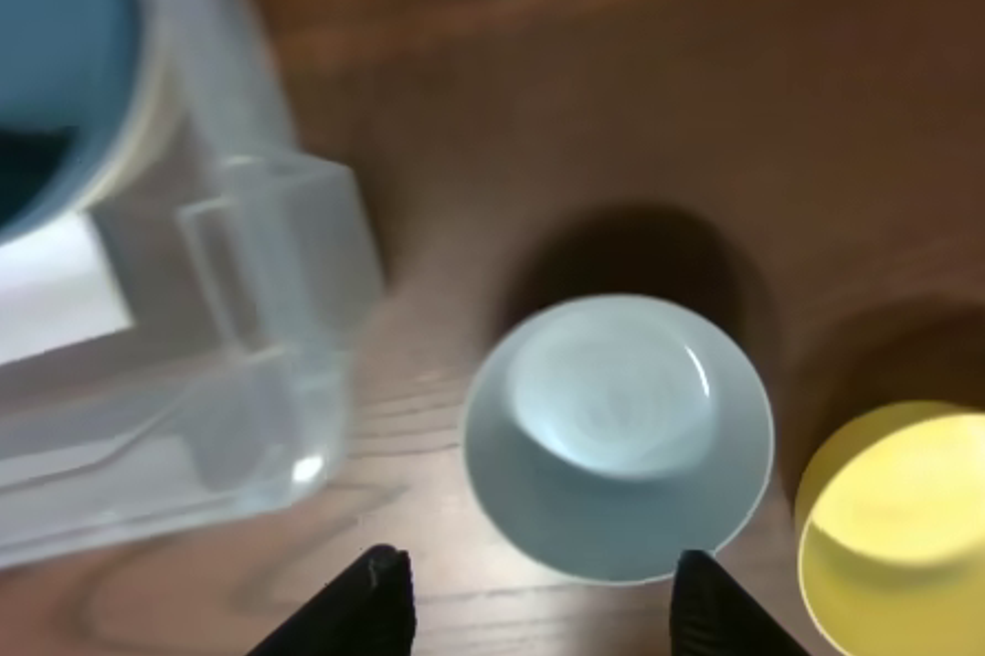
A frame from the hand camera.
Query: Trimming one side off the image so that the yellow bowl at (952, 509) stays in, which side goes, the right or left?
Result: left
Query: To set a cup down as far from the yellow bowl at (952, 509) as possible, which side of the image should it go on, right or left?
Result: left
